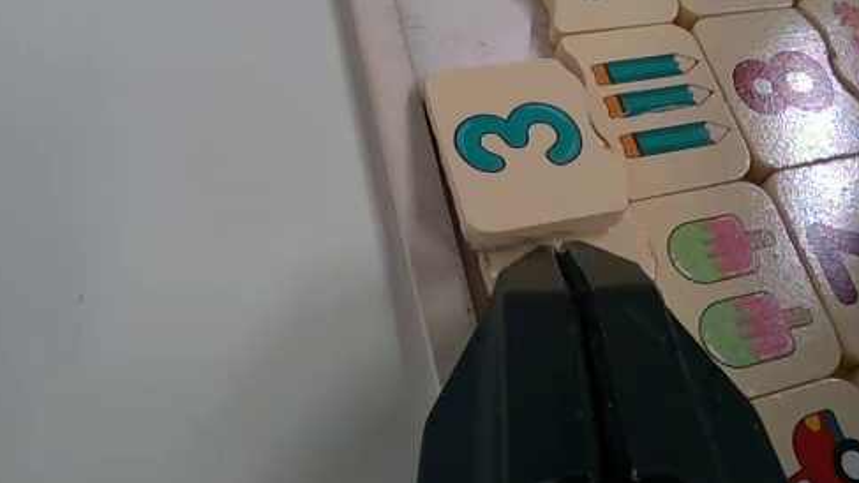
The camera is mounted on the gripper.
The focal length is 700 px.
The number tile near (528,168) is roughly 3 centimetres across.
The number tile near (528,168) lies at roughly 12 centimetres from the camera.
